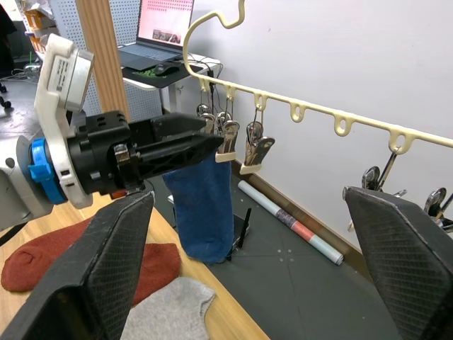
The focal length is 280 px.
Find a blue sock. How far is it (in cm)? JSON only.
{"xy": [200, 188], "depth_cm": 31.4}
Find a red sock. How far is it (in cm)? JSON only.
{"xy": [27, 265], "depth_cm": 34.6}
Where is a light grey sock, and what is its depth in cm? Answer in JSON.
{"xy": [172, 313], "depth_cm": 32.8}
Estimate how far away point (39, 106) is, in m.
0.162
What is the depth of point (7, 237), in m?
0.198
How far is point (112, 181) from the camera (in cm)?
19.1
